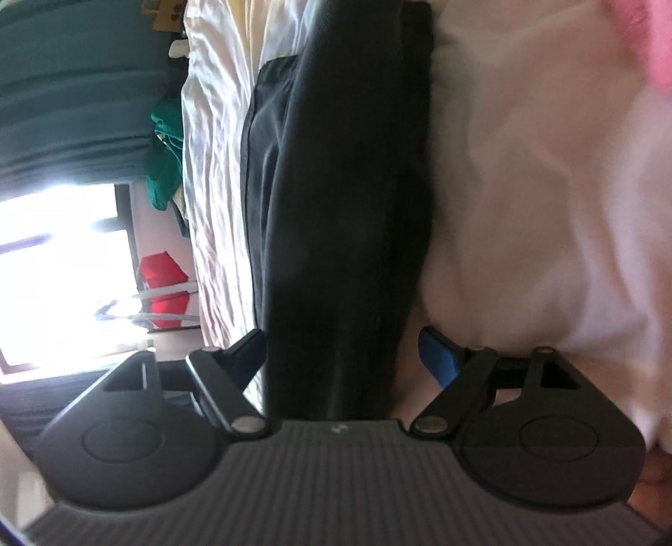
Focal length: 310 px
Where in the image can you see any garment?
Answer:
(348,209)
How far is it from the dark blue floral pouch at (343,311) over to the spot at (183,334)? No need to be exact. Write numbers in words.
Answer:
Dark blue floral pouch not found.
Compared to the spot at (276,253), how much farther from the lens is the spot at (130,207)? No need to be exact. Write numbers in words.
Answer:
One thousand four hundred twenty millimetres.
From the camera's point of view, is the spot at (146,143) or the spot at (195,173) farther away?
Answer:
The spot at (146,143).
